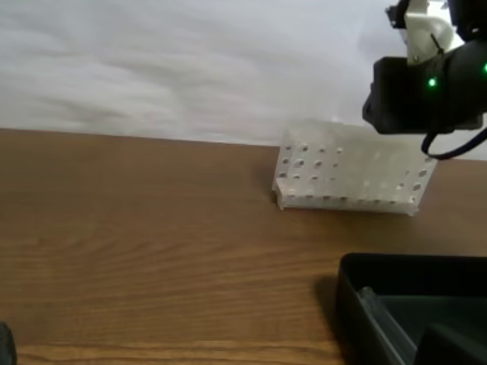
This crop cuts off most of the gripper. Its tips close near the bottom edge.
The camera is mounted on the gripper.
Query: How much approach distance remains between the fingertips and the white rack at (355, 169), in centimeters?
Result: Along the gripper's pointing direction, the white rack at (355, 169) lies ahead of the fingertips by 38.2cm.
Query: Is the white rack at (355, 169) positioned to the left or right of the gripper in this frame?
Result: To reach the white rack at (355, 169), the hand has to go right.
